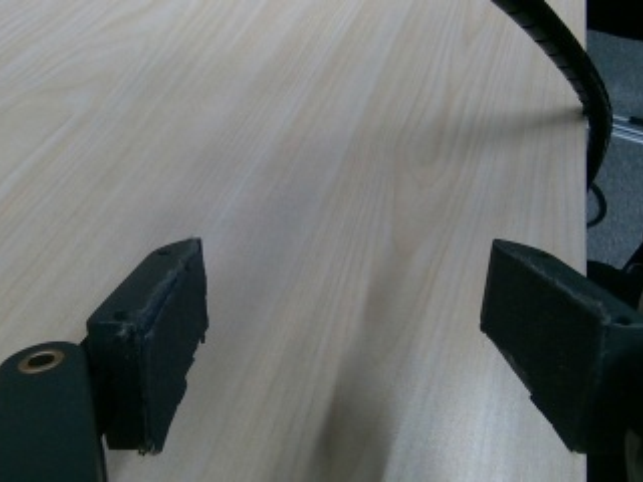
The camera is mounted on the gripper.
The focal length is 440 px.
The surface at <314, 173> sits 7.5 inches from the camera.
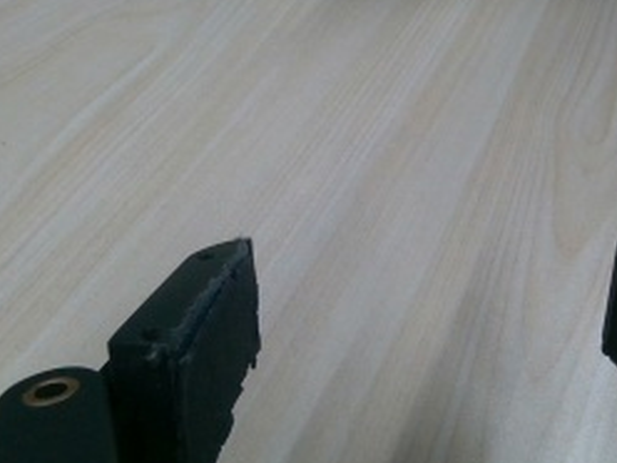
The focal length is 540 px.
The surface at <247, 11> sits 8.8 inches from the camera.
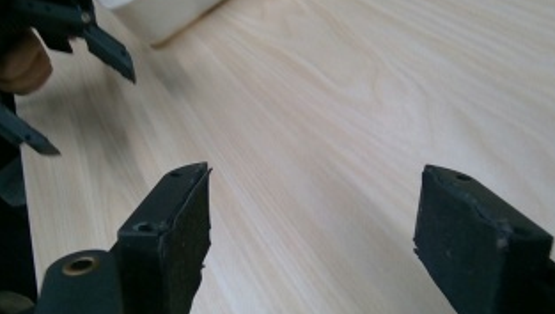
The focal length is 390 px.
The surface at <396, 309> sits 6.2 inches from the camera.
